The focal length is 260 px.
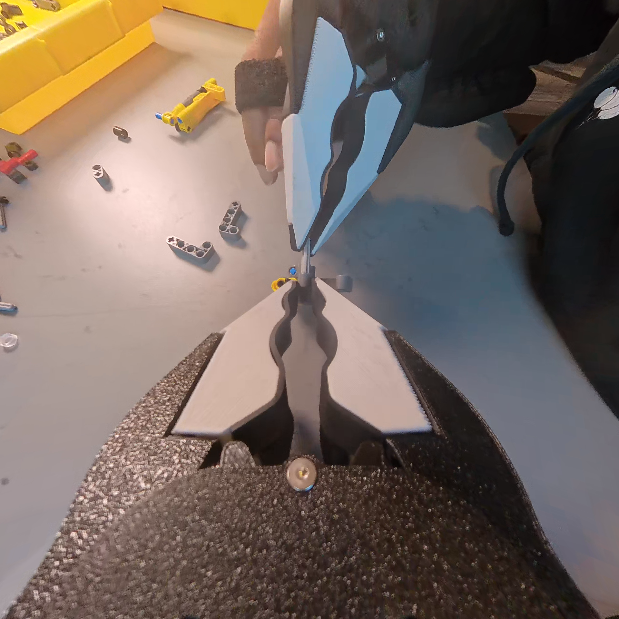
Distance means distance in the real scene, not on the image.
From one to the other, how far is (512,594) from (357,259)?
7.04 inches

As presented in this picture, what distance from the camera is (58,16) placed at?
204mm

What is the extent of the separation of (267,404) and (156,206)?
20.3 cm

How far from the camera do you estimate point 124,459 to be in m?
0.058

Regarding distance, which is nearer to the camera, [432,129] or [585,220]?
[585,220]

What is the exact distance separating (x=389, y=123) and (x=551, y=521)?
0.776 feet

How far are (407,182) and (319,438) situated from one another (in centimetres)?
22.2

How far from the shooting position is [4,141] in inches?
8.67

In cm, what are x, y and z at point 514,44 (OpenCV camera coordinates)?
(18.5, -24.0, 23.5)

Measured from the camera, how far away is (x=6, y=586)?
0.115 m

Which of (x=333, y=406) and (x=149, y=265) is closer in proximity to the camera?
(x=333, y=406)

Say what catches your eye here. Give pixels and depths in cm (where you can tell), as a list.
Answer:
- black band [260, 86]
- thin grey axle [306, 259]: 15.1 cm
- grey tabletop [100, 335]: 16.2 cm
- yellow sub-assembly [196, 105]: 23.4 cm
- yellow bin [67, 60]: 21.7 cm
- small dark grey connector assembly [306, 280]

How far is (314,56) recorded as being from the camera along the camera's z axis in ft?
0.390

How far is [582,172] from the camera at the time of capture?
169mm

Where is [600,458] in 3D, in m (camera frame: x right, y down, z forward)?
(0.171, 0.087, 0.153)

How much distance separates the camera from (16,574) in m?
0.117

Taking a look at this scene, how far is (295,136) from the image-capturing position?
128mm

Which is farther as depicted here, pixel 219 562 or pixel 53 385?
pixel 53 385
